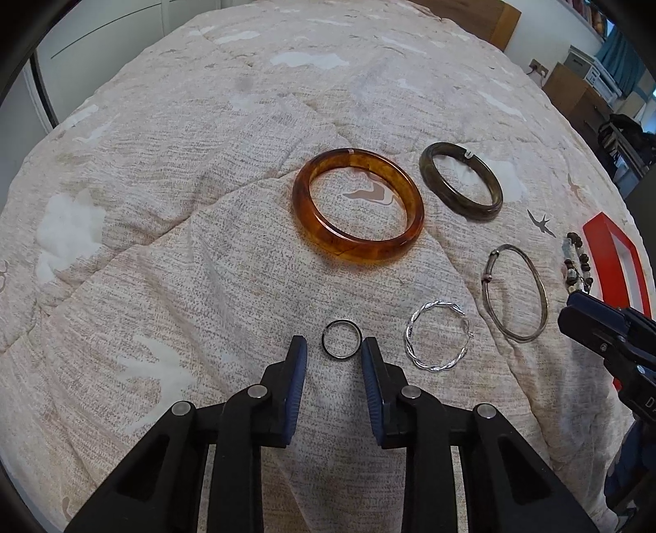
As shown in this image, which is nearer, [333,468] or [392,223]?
[333,468]

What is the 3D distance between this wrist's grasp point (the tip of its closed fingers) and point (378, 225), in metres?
0.068

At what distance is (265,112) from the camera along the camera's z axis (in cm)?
16.0

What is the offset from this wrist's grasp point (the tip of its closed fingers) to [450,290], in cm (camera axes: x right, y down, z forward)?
(6.6, -2.9, 0.1)

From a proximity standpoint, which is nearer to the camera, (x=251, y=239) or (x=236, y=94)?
(x=251, y=239)

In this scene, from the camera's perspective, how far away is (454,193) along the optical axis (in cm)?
15.0

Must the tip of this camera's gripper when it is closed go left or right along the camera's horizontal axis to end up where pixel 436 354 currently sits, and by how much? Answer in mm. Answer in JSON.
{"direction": "right", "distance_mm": 54}

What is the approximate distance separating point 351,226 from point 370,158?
2.04 inches

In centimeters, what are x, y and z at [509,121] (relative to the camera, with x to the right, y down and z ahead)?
(28.5, -25.4, 27.3)

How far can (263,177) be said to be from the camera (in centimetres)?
13.2

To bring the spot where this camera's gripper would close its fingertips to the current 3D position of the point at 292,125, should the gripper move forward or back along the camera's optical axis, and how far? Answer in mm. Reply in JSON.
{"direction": "forward", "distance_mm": 25}

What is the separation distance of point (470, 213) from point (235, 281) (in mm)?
153

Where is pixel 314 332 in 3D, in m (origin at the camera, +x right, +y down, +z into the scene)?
(-0.009, 0.024, 0.115)

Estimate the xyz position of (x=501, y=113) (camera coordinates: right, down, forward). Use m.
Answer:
(0.281, -0.277, 0.283)

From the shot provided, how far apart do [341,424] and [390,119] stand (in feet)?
0.747

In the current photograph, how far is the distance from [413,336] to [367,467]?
0.233 ft

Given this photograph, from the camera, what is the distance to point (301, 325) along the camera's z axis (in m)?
0.115

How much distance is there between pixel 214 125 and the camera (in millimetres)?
146

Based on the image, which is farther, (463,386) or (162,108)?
(162,108)

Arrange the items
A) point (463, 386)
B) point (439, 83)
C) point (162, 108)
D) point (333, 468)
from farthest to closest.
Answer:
point (439, 83) > point (162, 108) > point (463, 386) > point (333, 468)

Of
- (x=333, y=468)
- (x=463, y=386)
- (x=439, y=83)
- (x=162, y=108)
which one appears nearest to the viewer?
(x=333, y=468)

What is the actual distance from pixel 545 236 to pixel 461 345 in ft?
0.462

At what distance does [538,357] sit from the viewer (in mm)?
123

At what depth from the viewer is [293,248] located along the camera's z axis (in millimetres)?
123

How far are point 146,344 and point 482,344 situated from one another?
0.181m

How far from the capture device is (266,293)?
0.116 m

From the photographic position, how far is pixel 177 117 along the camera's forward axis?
0.486ft
